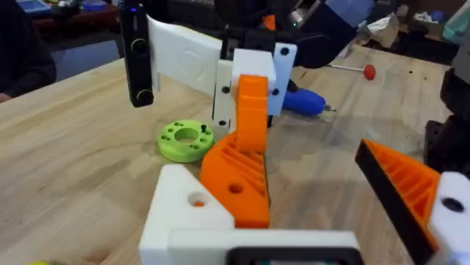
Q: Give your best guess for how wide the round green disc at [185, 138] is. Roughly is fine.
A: About 9 cm
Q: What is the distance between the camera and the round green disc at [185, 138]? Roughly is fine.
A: About 44 cm
